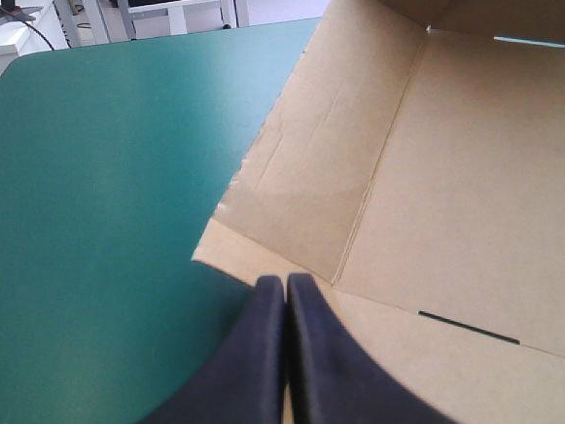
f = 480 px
Q: distance from camera to the spot at pixel <26, 38> in inches? Digits only.
A: 50.4
Q: What is the distance between the camera and the spot at pixel <255, 329> in inches? Digits only.
A: 3.6
Q: Range to the spot at pixel <270, 396> in inches? Digits only.
A: 2.8
Q: How far into the scene is the spot at pixel <220, 13>, counting from the camera in inches? Digits only.
A: 108.3
Q: Give me the depth of the spot at pixel <246, 89>. (Unit: inches) Digits only.
A: 22.4
Q: quick q: the spot at pixel <65, 361> under 7.4 inches from the cam? (Y/N)
A: N
Q: How far does the spot at pixel <62, 423> lie from the point of view of this shot in inches? Digits only.
A: 11.1
